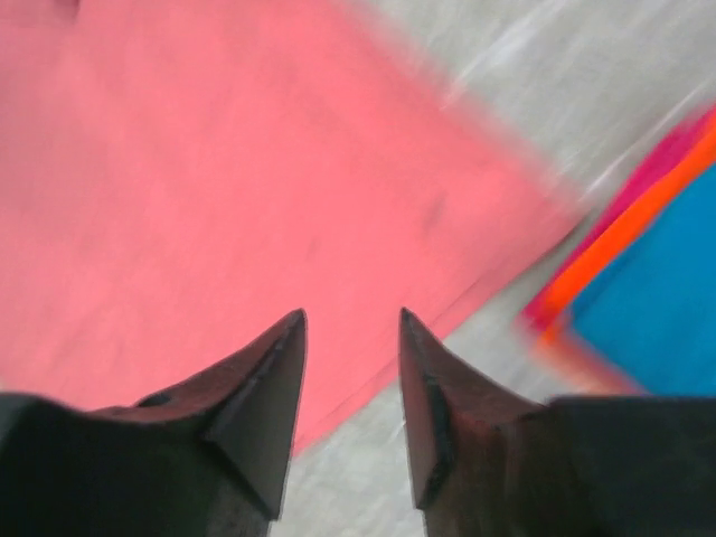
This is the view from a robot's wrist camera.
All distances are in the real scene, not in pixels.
distance from pixel (377, 482) to pixel (244, 432) is roughly 308 mm
From where the picture was taken, pixel (377, 482) is about 348 mm away.
Pixel (548, 368) lies at a distance from pixel (107, 377) of about 342 mm.
